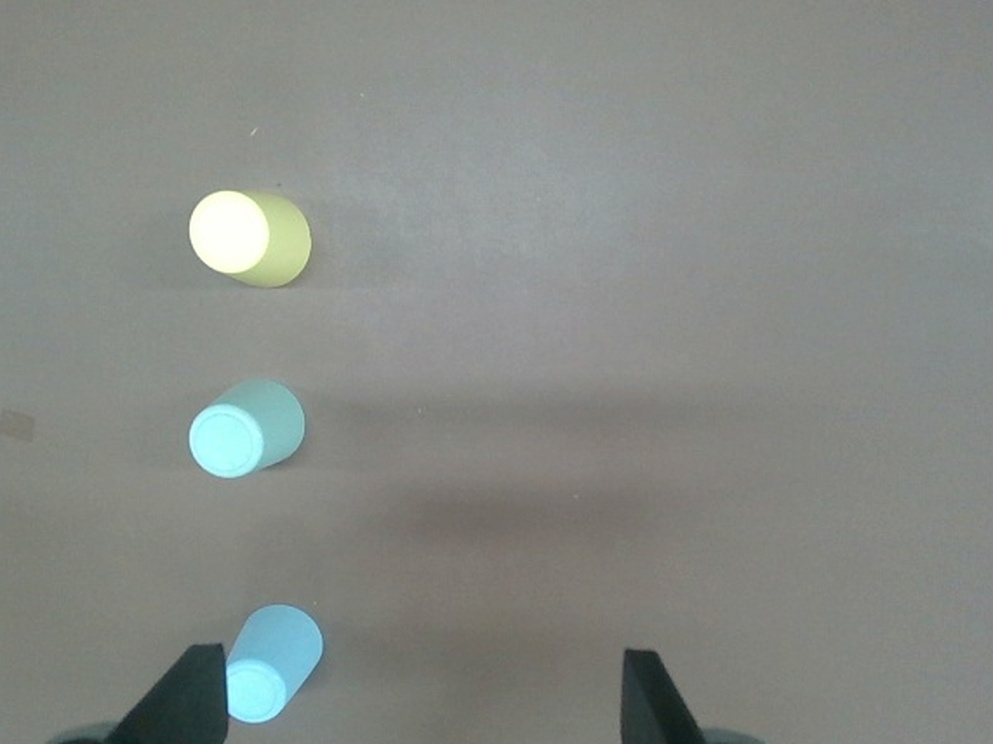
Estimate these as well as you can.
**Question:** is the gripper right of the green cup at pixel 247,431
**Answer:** Yes

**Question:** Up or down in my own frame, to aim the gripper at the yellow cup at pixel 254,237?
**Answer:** Up

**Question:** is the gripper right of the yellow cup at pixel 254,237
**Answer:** Yes

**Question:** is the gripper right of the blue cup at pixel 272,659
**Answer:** Yes

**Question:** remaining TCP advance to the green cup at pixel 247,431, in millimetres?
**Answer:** 323 millimetres

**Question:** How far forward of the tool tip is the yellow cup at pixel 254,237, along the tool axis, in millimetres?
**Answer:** 329 millimetres

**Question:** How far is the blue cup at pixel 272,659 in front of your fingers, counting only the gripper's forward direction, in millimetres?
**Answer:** 353 millimetres

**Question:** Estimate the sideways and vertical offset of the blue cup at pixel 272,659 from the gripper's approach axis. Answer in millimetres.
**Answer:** Left: 148 millimetres, then down: 173 millimetres

